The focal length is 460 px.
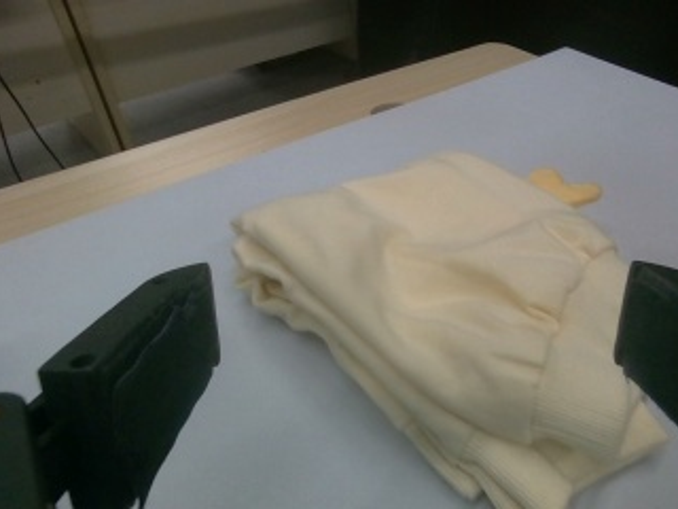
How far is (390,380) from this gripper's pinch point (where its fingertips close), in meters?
0.081

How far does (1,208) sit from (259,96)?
1598mm

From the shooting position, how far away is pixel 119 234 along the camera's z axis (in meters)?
0.294

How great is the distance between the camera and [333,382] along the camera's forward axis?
21.7cm

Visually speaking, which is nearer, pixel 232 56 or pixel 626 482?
pixel 626 482

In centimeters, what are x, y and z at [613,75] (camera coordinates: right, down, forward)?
(29.4, -19.2, 47.0)

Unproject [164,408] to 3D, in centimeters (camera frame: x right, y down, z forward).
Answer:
(-2.8, 2.5, 7.5)

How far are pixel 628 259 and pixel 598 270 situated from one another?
102 millimetres

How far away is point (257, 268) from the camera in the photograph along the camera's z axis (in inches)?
8.96

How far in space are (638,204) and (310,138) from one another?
0.821 ft

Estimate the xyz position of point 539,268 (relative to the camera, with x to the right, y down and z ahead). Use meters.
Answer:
(0.086, 0.006, 0.193)

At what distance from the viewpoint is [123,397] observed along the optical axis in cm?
6.5

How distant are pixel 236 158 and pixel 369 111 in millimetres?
144

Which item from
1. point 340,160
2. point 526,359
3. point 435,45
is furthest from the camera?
point 435,45

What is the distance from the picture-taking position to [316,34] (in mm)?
1635

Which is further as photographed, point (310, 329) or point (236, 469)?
point (310, 329)

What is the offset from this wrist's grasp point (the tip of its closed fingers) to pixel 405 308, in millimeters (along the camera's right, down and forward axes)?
(12, 16, 86)

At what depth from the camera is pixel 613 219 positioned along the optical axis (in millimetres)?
301

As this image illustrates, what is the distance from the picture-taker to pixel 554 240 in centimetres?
20.4

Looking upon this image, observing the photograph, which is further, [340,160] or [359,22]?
[359,22]

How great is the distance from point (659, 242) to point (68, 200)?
1.359ft

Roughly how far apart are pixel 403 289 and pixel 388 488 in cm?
8.3

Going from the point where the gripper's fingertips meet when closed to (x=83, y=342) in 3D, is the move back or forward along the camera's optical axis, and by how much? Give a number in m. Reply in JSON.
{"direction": "back", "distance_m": 0.045}

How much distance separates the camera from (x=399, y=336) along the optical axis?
18.3 centimetres

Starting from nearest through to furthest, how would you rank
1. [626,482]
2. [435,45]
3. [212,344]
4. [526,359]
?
1. [212,344]
2. [526,359]
3. [626,482]
4. [435,45]

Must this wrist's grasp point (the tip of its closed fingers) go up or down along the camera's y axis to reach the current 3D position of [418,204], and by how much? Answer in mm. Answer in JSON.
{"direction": "up", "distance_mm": 36}

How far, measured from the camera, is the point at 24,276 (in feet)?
0.887
